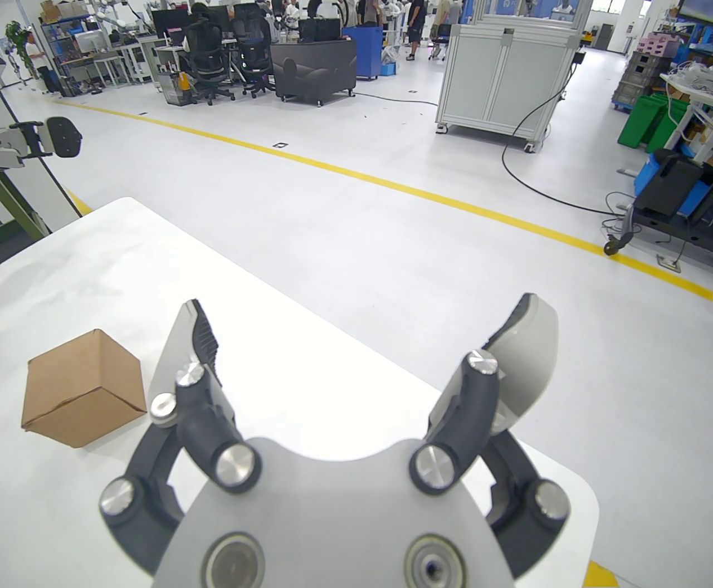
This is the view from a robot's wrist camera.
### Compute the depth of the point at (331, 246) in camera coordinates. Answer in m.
1.461

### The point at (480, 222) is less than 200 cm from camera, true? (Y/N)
Y

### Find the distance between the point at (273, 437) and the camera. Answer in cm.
28.3

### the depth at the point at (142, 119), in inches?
93.5

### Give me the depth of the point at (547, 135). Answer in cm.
283.1

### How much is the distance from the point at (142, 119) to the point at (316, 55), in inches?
73.5

